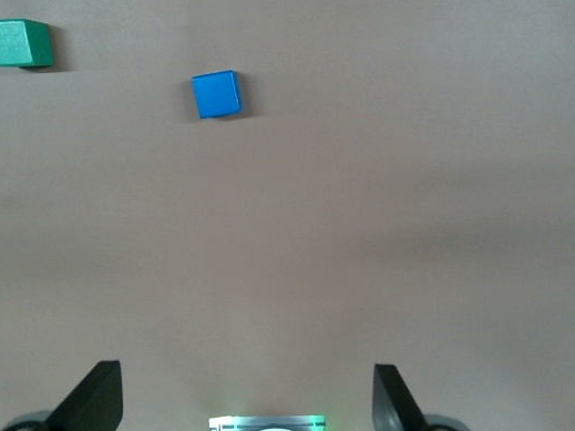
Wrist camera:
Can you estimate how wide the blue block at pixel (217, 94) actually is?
0.053 metres
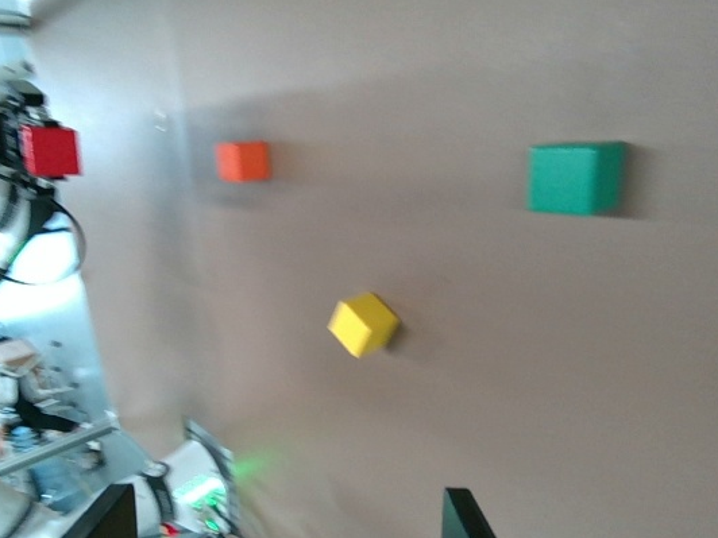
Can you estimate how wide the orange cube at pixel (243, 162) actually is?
0.049 metres
